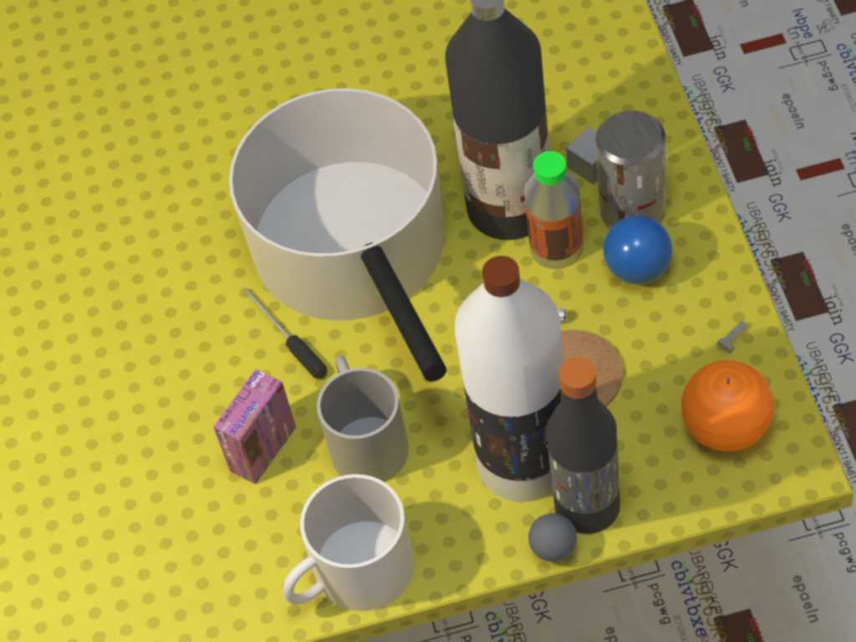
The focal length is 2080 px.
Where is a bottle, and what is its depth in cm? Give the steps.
Pixel: (496, 114)
Opposite edges: (454, 123), (546, 115)
Apparent size = sqrt((546 - 454)**2 + (123 - 115)**2) = 92 px
Real size ~ 8.6 cm
Distance from the camera = focal length * real size / apparent size = 2080 * 8.6 / 92 = 194.4 cm
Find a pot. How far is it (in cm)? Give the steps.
Pixel: (343, 201)
Opposite edges: (245, 237), (444, 234)
Apparent size = sqrt((444 - 245)**2 + (237 - 234)**2) = 199 px
Real size ~ 19.7 cm
Distance from the camera = focal length * real size / apparent size = 2080 * 19.7 / 199 = 205.9 cm
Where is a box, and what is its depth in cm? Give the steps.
Pixel: (255, 426)
Opposite edges: (227, 465), (283, 386)
Apparent size = sqrt((283 - 227)**2 + (465 - 386)**2) = 97 px
Real size ~ 9.4 cm
Distance from the camera = focal length * real size / apparent size = 2080 * 9.4 / 97 = 201.6 cm
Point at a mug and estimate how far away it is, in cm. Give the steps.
Pixel: (354, 537)
Opposite edges: (345, 608), (359, 475)
Apparent size = sqrt((359 - 345)**2 + (608 - 475)**2) = 134 px
Real size ~ 12.1 cm
Distance from the camera = focal length * real size / apparent size = 2080 * 12.1 / 134 = 187.8 cm
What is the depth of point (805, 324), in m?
2.870
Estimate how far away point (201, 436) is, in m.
1.978
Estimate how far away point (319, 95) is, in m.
2.047
